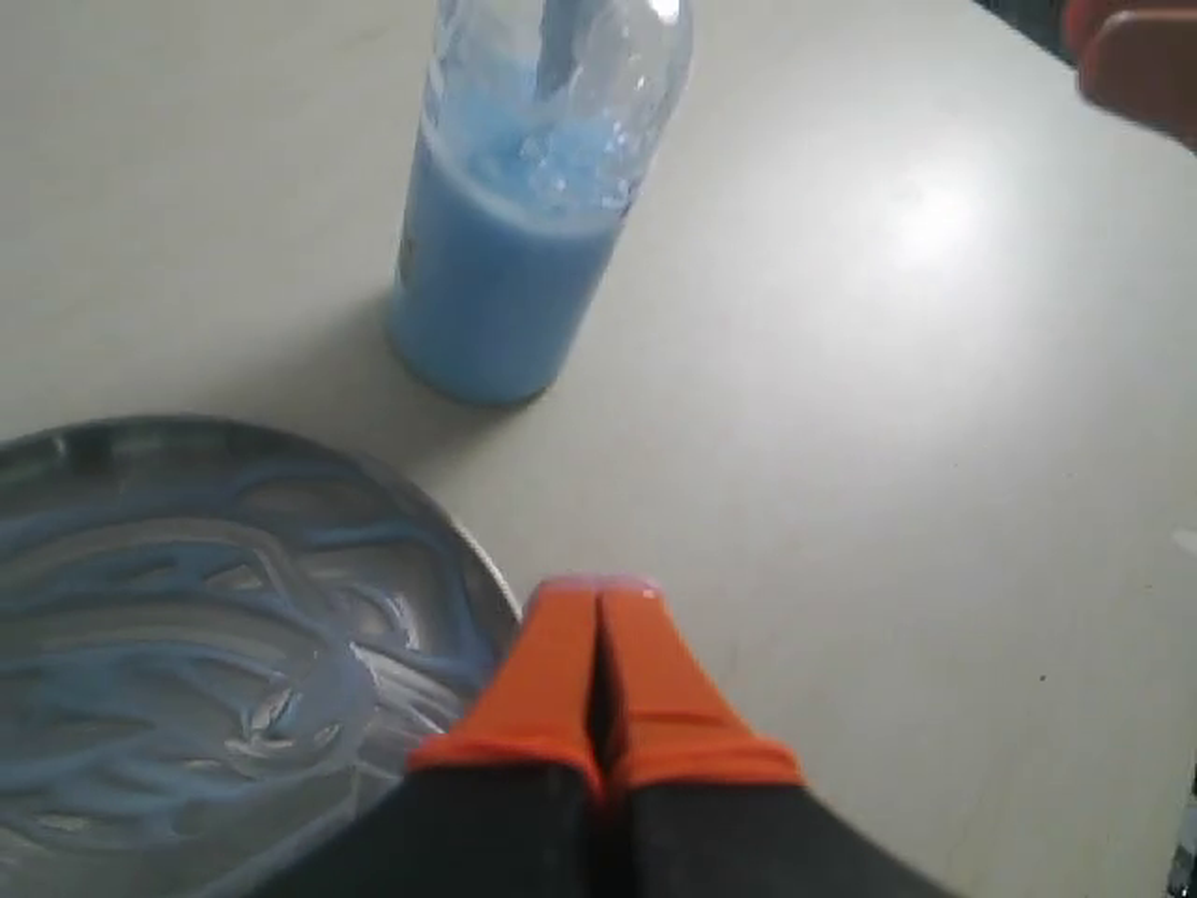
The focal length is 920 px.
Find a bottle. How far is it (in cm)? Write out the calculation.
Location: (522, 208)
Opposite edges: (409, 174), (629, 209)
Size in the image = √((629 - 409)² + (209 - 174)²) = 223 px
Physical size ≈ 8.1 cm
Distance = focal length · physical size / size in the image = 920 · 8.1 / 223 = 33.4 cm
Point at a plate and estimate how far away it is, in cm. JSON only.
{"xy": [206, 638], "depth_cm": 33.4}
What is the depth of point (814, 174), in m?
0.582
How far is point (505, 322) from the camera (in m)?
0.362
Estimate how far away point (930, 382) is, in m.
0.509
